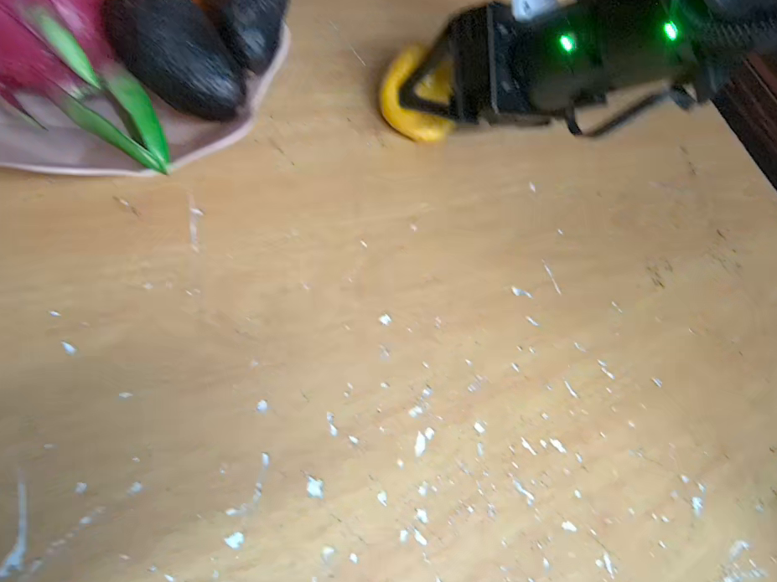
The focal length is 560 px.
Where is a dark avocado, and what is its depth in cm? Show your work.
Location: (164, 38)
Endpoints: (139, 80), (210, 22)
Size in pixels = sqrt((210 - 139)^2 + (80 - 22)^2) = 92 px
Actual size: about 4.8 cm
Depth = focal length * actual size / size in pixels = 560 * 4.8 / 92 = 29.2 cm
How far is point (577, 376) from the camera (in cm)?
42.3
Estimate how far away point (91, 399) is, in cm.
29.5
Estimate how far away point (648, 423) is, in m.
0.427
